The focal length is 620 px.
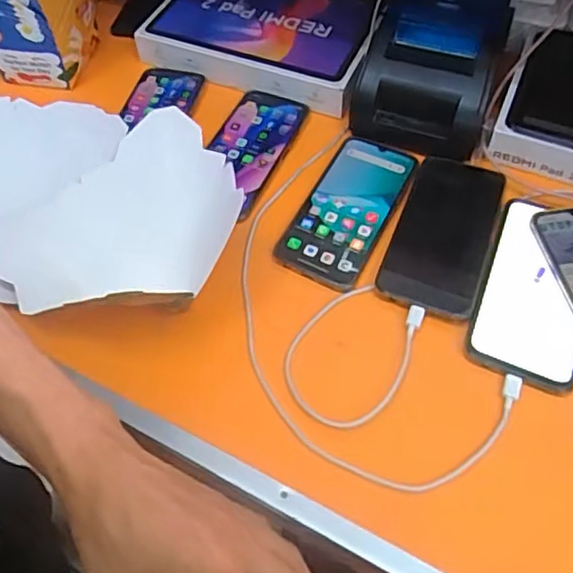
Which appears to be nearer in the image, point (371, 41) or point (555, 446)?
point (555, 446)

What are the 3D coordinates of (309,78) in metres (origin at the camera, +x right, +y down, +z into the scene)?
(0.024, -0.231, 0.649)

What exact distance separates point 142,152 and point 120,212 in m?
0.09

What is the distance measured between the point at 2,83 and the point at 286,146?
0.38 meters

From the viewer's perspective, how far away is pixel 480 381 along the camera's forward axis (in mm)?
519

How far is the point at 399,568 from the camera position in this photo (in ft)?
1.48

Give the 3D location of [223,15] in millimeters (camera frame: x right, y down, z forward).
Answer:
(-79, -341, 717)

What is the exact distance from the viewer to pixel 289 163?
63.6 centimetres

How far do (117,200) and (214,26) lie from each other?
29.7 centimetres

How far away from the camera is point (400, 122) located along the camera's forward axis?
621mm

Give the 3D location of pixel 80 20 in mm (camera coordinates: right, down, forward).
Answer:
(-243, -313, 660)

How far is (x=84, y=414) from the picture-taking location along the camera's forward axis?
33.1cm

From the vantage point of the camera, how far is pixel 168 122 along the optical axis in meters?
0.59

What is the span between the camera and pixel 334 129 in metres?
0.68

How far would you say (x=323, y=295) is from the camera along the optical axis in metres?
0.56

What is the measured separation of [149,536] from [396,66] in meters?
0.48

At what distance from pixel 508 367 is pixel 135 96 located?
47.5 cm

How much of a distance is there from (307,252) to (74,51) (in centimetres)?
37.3

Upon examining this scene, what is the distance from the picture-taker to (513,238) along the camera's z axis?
1.839 ft
